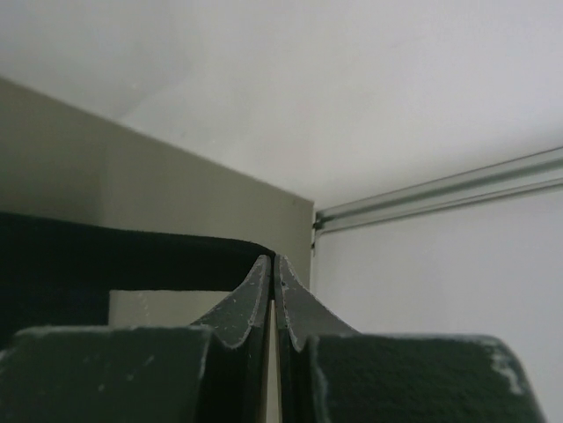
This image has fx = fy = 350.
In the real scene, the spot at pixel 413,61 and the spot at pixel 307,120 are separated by 3.9 inches, point to point.
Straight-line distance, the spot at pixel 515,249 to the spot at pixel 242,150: 11.5 inches.
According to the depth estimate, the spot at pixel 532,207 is 13.3 inches from the camera.
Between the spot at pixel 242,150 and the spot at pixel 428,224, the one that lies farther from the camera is the spot at pixel 428,224.
